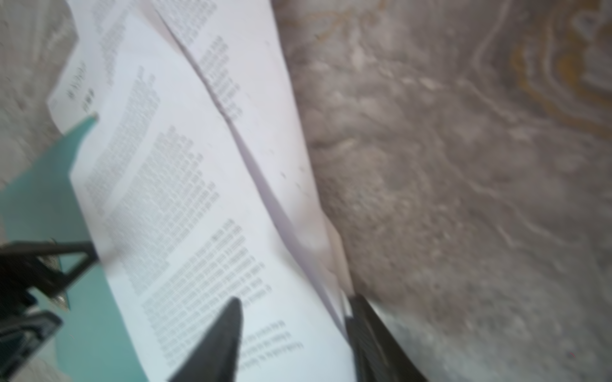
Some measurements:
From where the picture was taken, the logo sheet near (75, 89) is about twenty-two centimetres away.
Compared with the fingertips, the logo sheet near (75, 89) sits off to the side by twenty-two centimetres left.
